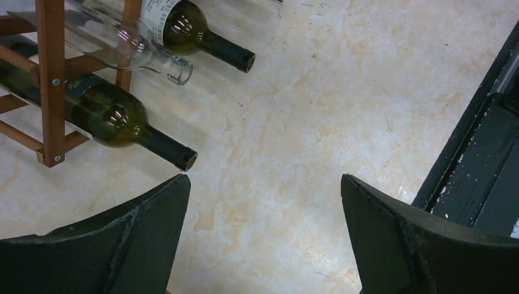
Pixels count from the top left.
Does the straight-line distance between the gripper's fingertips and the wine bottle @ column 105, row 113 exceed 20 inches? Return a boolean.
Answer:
False
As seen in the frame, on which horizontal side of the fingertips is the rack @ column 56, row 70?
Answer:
left
